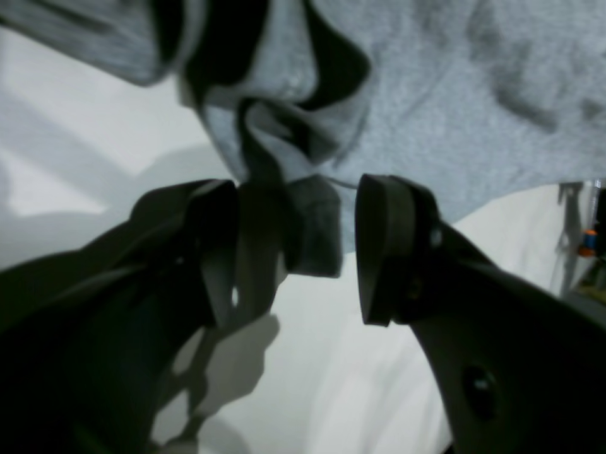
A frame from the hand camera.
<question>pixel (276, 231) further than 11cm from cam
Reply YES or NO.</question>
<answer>YES</answer>
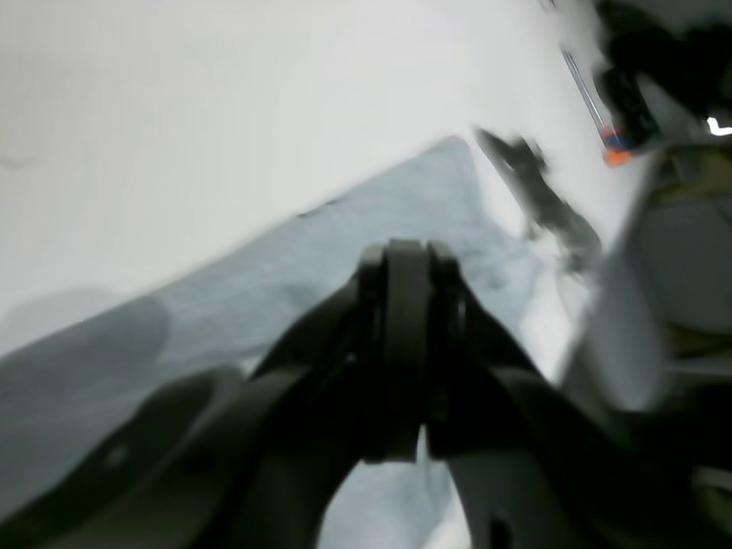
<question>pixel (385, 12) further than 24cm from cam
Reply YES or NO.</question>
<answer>YES</answer>
